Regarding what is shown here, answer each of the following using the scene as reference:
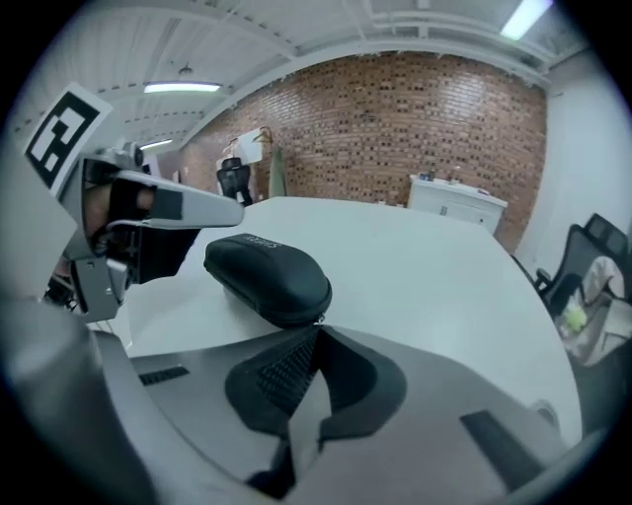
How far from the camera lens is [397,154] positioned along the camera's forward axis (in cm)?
145.8

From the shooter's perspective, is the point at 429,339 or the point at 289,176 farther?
the point at 289,176

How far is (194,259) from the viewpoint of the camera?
0.807 ft

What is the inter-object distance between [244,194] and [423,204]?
228.8 cm

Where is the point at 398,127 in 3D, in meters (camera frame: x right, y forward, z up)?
(0.918, 1.287, 1.452)

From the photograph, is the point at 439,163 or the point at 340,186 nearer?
the point at 439,163

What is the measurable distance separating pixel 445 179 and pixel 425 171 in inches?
10.38

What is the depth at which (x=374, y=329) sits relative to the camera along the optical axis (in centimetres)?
12.3

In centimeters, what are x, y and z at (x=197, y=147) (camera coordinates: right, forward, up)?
(-353.2, 310.8, 313.3)

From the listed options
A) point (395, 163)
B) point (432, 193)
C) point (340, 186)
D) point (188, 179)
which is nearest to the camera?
point (432, 193)

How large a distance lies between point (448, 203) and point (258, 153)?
2.47 m

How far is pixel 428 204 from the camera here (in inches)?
47.79

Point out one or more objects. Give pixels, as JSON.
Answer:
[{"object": "case", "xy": [268, 271]}]

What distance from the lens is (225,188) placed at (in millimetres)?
1780

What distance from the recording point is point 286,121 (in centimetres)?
183.3

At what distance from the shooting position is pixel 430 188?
1138 mm

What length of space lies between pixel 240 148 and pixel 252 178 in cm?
78.2

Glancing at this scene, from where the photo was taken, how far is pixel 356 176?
1.84 meters
